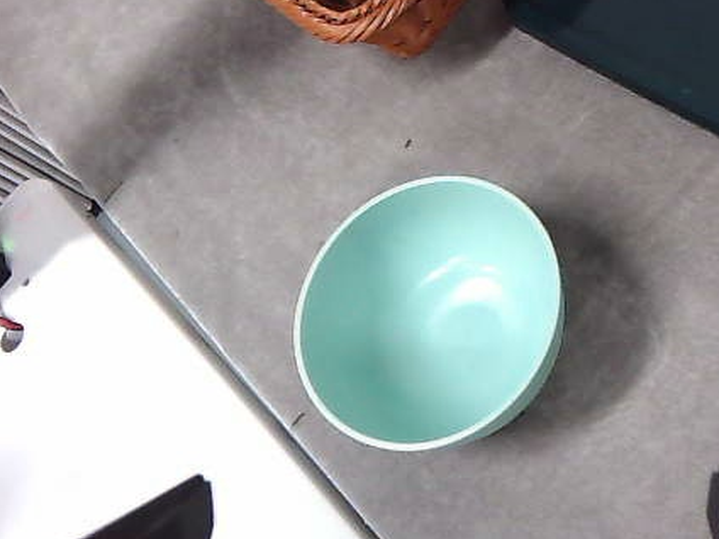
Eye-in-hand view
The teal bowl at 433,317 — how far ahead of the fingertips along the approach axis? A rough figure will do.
roughly 239 millimetres
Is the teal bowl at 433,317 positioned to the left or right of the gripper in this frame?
left
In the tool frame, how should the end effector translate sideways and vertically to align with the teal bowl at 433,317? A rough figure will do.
left by 14 millimetres, then down by 63 millimetres
